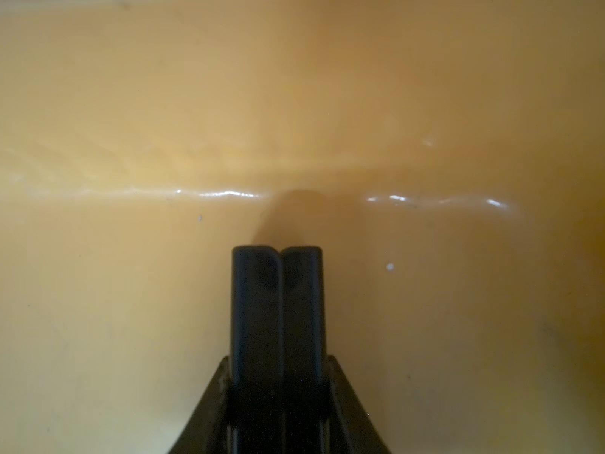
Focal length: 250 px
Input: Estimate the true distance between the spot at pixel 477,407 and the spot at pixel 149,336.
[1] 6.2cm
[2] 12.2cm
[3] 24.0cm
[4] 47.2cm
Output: [2]
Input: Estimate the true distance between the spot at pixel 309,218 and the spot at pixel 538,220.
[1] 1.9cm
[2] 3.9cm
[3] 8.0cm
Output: [3]
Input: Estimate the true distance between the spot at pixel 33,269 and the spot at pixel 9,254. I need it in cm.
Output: 1.4cm.
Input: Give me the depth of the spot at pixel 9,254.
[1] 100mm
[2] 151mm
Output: [1]
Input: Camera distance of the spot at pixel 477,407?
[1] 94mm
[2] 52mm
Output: [1]
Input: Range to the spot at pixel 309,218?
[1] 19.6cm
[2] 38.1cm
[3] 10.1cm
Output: [3]
